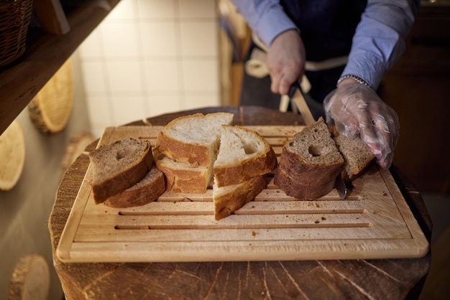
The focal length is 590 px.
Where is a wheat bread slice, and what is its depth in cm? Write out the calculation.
Pixel: (193, 138)
Opposite edges: (158, 150), (232, 123)
Apparent size = √((232 − 158)² + (150 − 123)²) = 79 px
Physical size ≈ 11.3 cm
Distance from the camera = focal length × physical size / apparent size = 590 × 11.3 / 79 = 84.4 cm
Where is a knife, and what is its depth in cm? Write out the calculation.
Pixel: (309, 120)
Opposite edges: (290, 85), (345, 196)
Apparent size = √((345 − 290)² + (196 − 85)²) = 124 px
Physical size ≈ 20.7 cm
Distance from the camera = focal length × physical size / apparent size = 590 × 20.7 / 124 = 98.5 cm
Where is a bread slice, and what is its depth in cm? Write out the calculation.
Pixel: (309, 163)
Opposite edges: (295, 197), (325, 124)
Apparent size = √((325 − 295)² + (197 − 124)²) = 79 px
Physical size ≈ 10.8 cm
Distance from the camera = focal length × physical size / apparent size = 590 × 10.8 / 79 = 80.7 cm
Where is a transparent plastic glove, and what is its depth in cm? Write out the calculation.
Pixel: (364, 119)
Opposite edges: (334, 90), (394, 148)
Apparent size = √((394 − 334)² + (148 − 90)²) = 83 px
Physical size ≈ 12.3 cm
Distance from the camera = focal length × physical size / apparent size = 590 × 12.3 / 83 = 87.4 cm
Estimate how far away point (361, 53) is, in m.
1.001
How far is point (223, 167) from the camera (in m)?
0.782
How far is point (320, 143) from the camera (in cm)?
84.9
